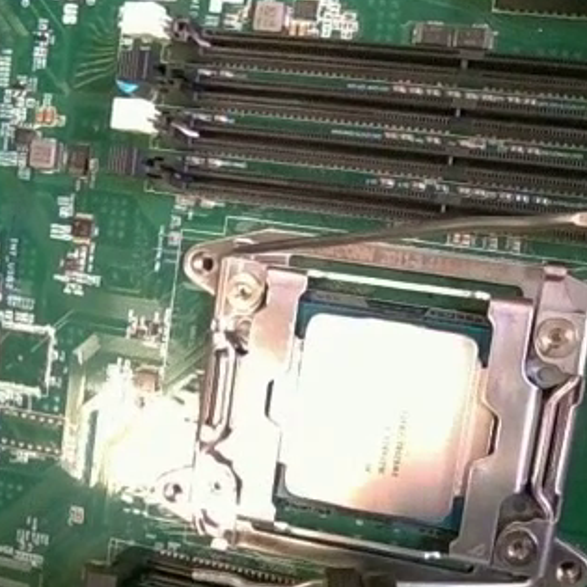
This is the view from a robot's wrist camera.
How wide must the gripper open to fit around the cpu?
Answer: Around 4.0 centimeters, I'd say.
